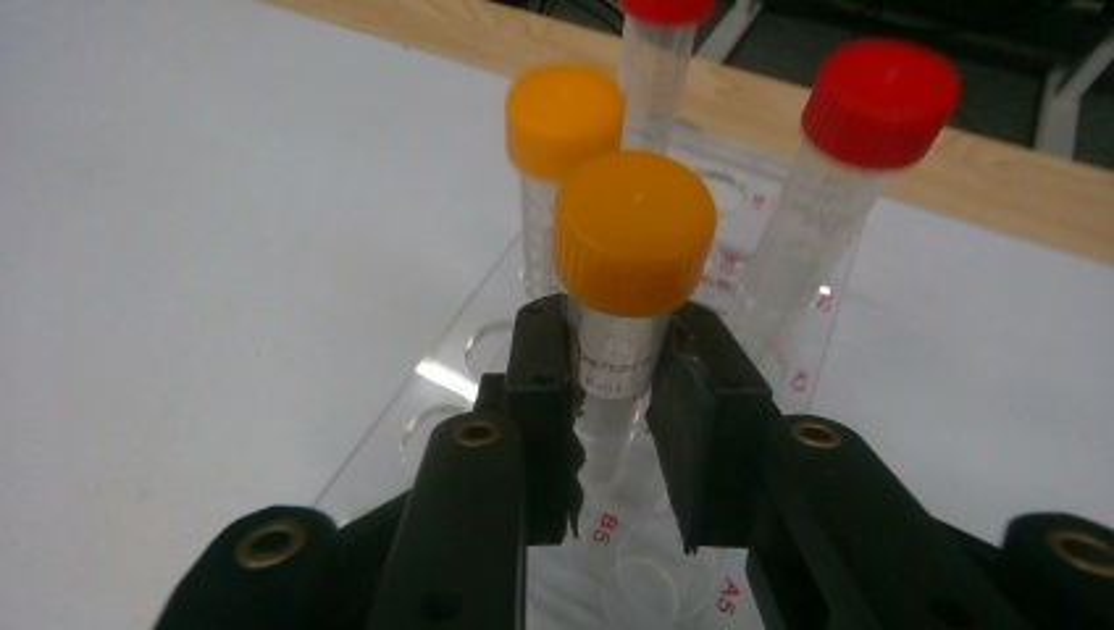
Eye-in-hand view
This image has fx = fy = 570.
**Question:** If I exchange the positions of the orange cap seen at (637, 206) and the red cap seen at (884, 98), which way does the orange cap seen at (637, 206) travel in this photo, right or left?
**Answer:** Right.

**Question:** If I put my fingers on the left side of the red cap seen at (884, 98), from the camera's view, are they between the red cap seen at (884, 98) and the orange cap seen at (637, 206)?
**Answer:** Yes.

**Question:** If the lens is focused on the orange cap seen at (637, 206), should I tell the photographer to turn the focus farther or nearer to sharpen the red cap seen at (884, 98)?
**Answer:** Farther.

**Question:** If the orange cap seen at (637, 206) and the red cap seen at (884, 98) were slid sideways until both sat on one line of sight from the camera, which would be hidden behind the other, the orange cap seen at (637, 206) or the red cap seen at (884, 98)?
**Answer:** The red cap.

**Question:** In OpenGL-style texture coordinates with v = 0 at the bottom of the image, which has the greater v, the orange cap seen at (637, 206) or the red cap seen at (884, 98)?
**Answer:** The red cap.

